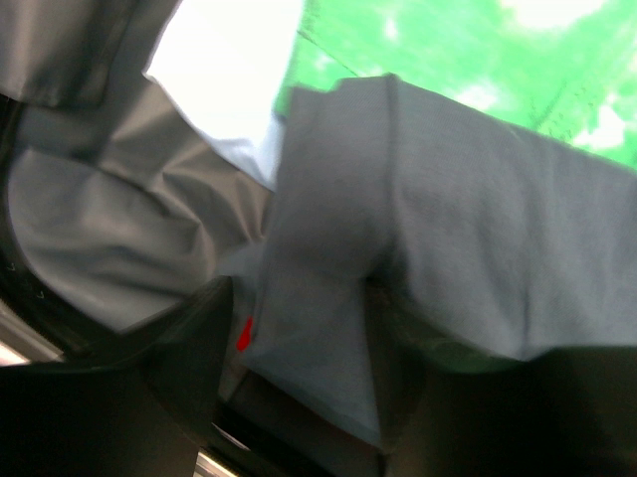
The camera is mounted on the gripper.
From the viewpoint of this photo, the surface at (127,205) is 25 cm away.
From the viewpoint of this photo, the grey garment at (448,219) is 14 cm away.
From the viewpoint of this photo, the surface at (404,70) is 16 cm away.
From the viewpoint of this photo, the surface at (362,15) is 16 cm away.
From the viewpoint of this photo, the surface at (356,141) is 14 cm away.
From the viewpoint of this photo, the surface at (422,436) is 7 cm away.
